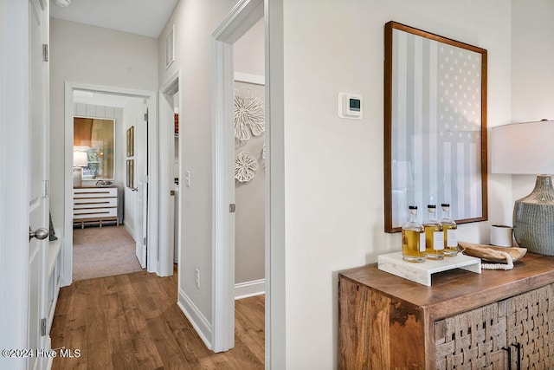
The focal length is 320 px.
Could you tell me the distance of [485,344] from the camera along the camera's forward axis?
1.14 metres

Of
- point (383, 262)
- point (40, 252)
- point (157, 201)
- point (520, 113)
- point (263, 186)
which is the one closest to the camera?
point (383, 262)

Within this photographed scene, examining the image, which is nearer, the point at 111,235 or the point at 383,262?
the point at 383,262

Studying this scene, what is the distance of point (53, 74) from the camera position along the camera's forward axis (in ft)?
10.3

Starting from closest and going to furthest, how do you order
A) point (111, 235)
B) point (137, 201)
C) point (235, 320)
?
point (235, 320) → point (137, 201) → point (111, 235)

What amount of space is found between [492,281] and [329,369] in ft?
2.44

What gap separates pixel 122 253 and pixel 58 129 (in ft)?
6.28

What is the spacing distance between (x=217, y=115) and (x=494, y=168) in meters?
1.65

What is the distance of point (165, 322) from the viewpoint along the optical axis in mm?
2412

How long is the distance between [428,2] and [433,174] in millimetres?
879

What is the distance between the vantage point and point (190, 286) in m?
2.53

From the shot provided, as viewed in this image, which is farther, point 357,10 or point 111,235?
point 111,235

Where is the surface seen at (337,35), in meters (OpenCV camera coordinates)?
(0.26, -0.64, 1.34)

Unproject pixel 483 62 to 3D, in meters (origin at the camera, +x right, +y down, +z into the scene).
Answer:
(1.17, -0.69, 1.79)

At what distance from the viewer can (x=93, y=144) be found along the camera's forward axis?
657cm

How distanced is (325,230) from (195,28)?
6.38 ft

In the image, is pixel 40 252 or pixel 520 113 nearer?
pixel 40 252

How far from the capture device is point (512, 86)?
1.95 m

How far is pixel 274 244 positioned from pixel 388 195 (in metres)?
0.58

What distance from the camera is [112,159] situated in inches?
265

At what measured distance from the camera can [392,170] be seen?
1466mm

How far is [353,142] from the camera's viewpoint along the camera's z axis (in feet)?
4.52

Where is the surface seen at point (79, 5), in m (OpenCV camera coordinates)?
(-1.83, -1.66, 2.92)
